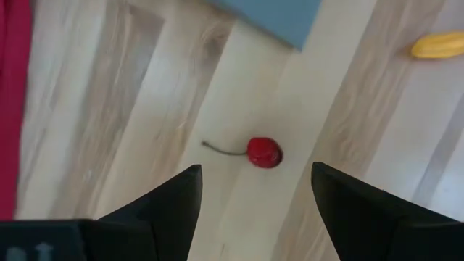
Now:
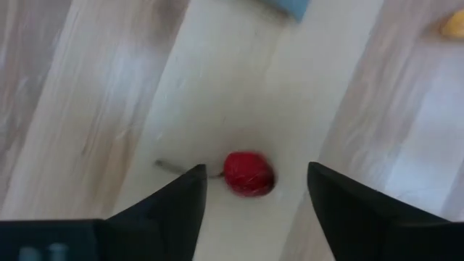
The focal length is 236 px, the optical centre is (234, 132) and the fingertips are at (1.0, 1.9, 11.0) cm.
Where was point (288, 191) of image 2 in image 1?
[292, 166]
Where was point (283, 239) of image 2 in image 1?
[288, 202]
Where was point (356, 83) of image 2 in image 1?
[341, 94]
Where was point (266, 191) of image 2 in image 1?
[275, 164]
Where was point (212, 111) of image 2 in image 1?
[240, 109]
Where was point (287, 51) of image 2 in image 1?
[292, 70]
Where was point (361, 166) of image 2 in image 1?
[348, 152]
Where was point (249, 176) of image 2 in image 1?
[264, 154]
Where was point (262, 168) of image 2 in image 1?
[273, 148]
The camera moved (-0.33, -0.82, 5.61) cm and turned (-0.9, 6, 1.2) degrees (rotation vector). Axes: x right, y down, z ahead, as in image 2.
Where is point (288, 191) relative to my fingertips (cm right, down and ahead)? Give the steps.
In image 1: (292, 166)
Lens distortion: small
Without the rotation = (292, 166) rotated by (0.9, -6, -1.2) degrees = (267, 161)
Shift in y = 161 - 191 = -30 px
Pixels from centre = 161 - 132 = 29 px
Depth = (focal length * move down - pixels from centre * move ahead) / shift = (236 * (-0.82) - 29 * 5.61) / (-30) = (-193.52 - 162.69) / (-30) = -356.21 / (-30) = 11.9 cm
Right of the camera = (x - centre x) * depth / focal length = (288 - 234) * 11.9 / 236 = 2.7 cm
Down from the camera = (y - centre y) * depth / focal length = (191 - 132) * 11.9 / 236 = 3.0 cm
From the fingertips = (right, down, depth) - fingertips = (2.7, 3.0, 11.9) - (1.0, 1.9, 11.0) = (1.7, 1.1, 0.9) cm
Would the fingertips close on that exact spot? maybe
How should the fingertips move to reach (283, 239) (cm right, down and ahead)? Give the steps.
In image 1: (288, 202)
Lens distortion: small
Without the rotation = (288, 202) rotated by (0.9, -6, -1.2) degrees = (264, 196)
Shift in y = 196 - 239 = -43 px
Pixels from centre = 196 - 132 = 64 px
Depth = (focal length * move down - pixels from centre * move ahead) / shift = (236 * (-0.82) - 64 * 5.61) / (-43) = (-193.52 - 359.04) / (-43) = -552.56 / (-43) = 12.9 cm
Right of the camera = (x - centre x) * depth / focal length = (283 - 234) * 12.9 / 236 = 2.7 cm
Down from the camera = (y - centre y) * depth / focal length = (239 - 132) * 12.9 / 236 = 5.8 cm
From the fingertips = (right, down, depth) - fingertips = (2.7, 5.8, 12.9) - (1.0, 1.9, 11.0) = (1.7, 3.9, 1.9) cm
Would the fingertips close on that exact spot? no
